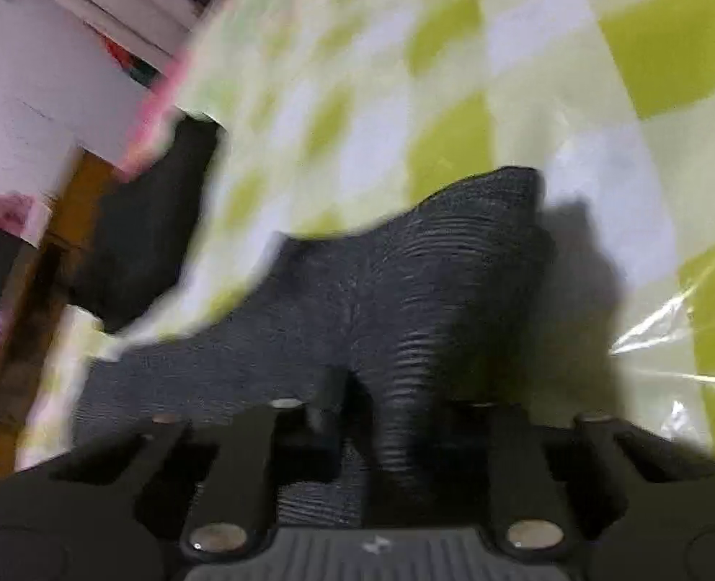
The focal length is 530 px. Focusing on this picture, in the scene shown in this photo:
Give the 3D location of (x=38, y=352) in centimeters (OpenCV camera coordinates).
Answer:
(-101.0, 21.0, 149.8)

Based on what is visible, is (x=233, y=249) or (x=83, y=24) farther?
(x=83, y=24)

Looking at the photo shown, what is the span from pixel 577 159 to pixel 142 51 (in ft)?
8.876

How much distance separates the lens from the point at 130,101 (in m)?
2.483

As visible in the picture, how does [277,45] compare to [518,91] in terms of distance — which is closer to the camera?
[518,91]

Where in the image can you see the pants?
(419,287)

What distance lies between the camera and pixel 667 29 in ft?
0.501

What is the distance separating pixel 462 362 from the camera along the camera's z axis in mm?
124

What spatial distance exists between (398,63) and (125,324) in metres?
0.396

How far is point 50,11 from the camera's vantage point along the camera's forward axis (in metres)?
2.231

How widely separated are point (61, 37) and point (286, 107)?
8.559 feet

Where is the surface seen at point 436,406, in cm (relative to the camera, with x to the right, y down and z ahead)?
(1.6, 2.4, 11.1)

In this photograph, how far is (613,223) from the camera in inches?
5.86

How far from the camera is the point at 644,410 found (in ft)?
0.393

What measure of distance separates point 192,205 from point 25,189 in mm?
1964

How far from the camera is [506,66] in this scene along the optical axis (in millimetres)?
215

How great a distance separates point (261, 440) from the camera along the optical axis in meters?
0.084

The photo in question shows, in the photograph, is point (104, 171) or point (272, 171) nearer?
point (272, 171)
